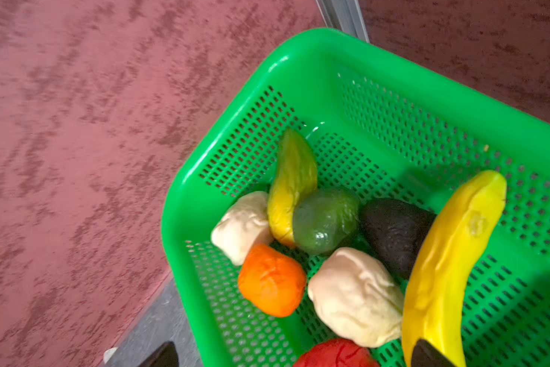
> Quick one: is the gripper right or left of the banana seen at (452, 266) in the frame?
left
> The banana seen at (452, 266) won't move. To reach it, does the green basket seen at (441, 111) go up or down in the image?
down
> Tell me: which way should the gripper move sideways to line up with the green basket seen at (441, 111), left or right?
right
